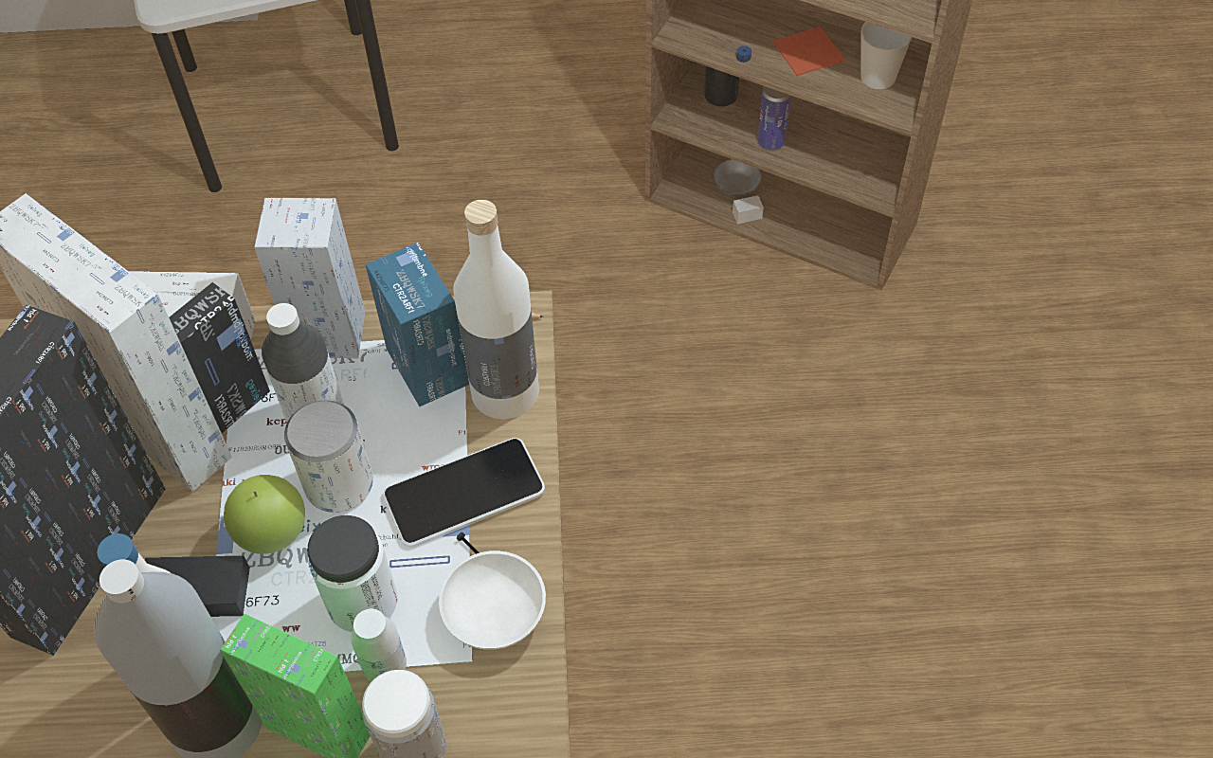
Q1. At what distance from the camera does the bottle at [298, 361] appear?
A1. About 1.43 m.

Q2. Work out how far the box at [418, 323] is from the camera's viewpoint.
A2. About 1.45 m.

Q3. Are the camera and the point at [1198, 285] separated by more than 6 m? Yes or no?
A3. No.

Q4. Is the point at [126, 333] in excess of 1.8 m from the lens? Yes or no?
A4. No.

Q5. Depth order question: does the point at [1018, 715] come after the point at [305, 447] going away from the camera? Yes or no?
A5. Yes.

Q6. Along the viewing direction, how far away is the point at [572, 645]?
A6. About 2.35 m.

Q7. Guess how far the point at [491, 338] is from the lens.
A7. About 1.43 m.

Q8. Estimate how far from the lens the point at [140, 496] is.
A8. About 1.46 m.

